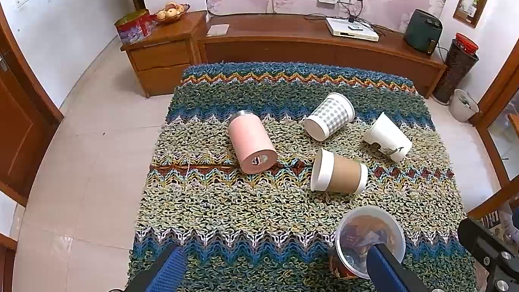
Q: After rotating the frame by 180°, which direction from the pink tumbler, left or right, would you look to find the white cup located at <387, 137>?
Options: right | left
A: left
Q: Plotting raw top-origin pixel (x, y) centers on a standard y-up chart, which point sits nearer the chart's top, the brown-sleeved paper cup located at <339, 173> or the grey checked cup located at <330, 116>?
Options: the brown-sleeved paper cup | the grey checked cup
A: the brown-sleeved paper cup
